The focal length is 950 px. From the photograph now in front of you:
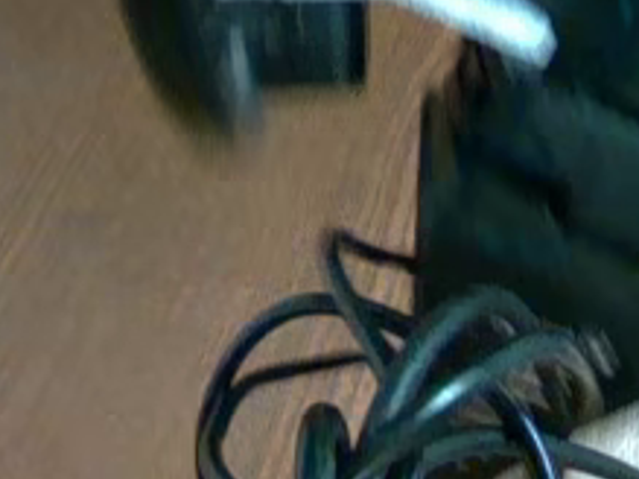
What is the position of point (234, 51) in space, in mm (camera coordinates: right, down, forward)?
(-17, -38, 197)

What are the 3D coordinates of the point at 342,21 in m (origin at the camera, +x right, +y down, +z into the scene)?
(0.005, -0.044, 0.197)

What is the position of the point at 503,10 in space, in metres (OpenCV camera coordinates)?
(0.037, -0.046, 0.190)

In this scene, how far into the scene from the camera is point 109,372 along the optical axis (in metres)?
0.420

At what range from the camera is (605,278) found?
177 millimetres

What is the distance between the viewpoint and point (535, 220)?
0.583ft

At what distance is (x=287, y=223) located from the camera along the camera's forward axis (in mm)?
480

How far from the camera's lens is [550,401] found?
0.634 ft

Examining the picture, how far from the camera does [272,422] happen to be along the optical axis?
0.406m

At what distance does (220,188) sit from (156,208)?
3.4cm

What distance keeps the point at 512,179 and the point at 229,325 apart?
0.274m

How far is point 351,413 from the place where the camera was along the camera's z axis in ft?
1.346

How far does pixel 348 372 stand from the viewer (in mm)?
423

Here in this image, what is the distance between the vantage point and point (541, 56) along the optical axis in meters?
0.189
